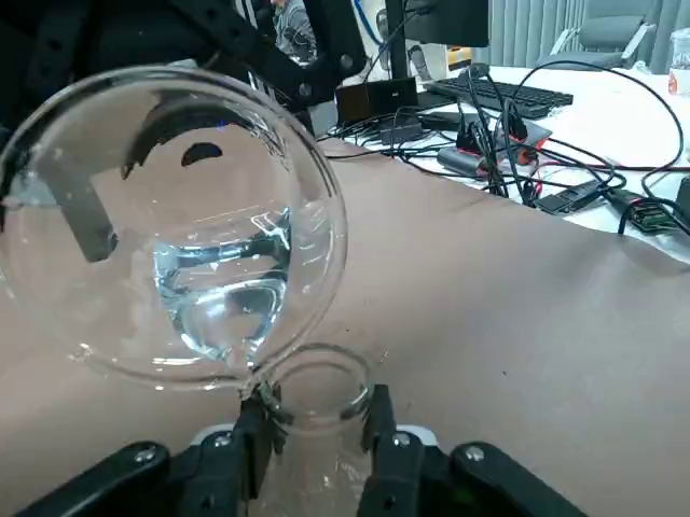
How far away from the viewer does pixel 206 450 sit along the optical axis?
10.5 cm

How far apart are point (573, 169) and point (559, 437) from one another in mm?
451

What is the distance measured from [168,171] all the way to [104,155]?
0.90 inches

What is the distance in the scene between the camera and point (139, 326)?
0.17 meters

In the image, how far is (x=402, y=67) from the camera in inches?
42.51

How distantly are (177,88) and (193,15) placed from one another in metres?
0.04

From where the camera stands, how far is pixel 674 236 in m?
0.43

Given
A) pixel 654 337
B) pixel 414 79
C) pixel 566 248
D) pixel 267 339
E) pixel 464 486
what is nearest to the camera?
pixel 464 486

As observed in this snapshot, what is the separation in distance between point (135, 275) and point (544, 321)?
32.2cm

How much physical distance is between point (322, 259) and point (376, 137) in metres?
0.75

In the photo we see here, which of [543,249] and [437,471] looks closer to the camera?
[437,471]

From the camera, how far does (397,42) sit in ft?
3.44

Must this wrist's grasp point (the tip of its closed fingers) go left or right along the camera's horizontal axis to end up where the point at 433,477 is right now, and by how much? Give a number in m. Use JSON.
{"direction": "right", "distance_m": 0.030}

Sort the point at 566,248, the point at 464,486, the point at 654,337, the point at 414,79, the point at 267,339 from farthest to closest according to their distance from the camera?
the point at 414,79, the point at 566,248, the point at 654,337, the point at 267,339, the point at 464,486

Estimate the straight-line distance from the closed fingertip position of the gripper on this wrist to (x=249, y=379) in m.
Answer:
0.03

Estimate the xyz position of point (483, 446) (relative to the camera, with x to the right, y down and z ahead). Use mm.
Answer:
(34, 47, 104)

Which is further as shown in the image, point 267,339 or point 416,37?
point 416,37

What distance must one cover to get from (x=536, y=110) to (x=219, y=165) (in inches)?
31.53

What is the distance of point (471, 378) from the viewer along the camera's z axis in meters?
0.32

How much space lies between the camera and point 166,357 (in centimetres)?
16.2

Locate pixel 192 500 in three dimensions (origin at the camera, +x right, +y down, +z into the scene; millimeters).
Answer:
(-30, 46, 79)

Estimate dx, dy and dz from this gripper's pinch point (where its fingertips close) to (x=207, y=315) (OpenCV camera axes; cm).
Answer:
(-4.7, -3.3, 1.0)

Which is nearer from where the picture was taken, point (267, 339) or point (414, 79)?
point (267, 339)

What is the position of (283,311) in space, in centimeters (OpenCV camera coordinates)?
(-2.5, 2.1, 16.6)

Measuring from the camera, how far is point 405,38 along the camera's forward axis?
1045mm

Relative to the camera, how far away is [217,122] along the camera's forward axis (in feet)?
0.52

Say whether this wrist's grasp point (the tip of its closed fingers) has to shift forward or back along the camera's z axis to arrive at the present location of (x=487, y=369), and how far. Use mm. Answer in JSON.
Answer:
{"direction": "forward", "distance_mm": 169}
